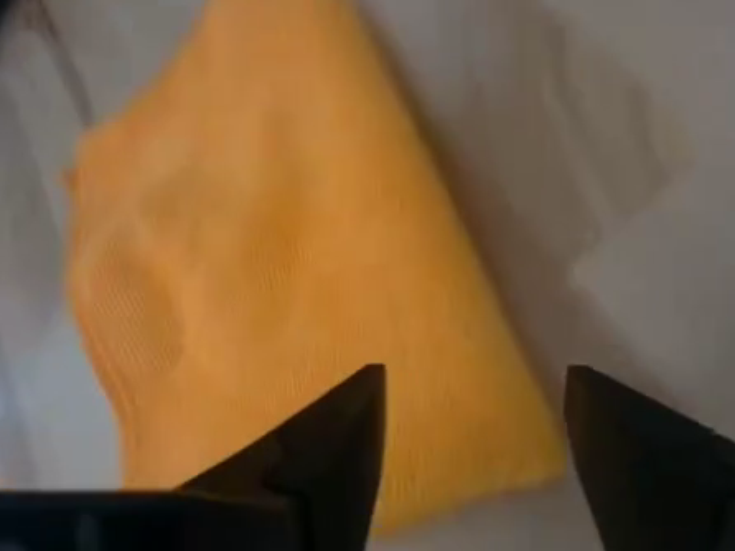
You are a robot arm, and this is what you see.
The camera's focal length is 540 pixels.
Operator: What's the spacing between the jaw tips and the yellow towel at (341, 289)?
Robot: roughly 7.2 cm
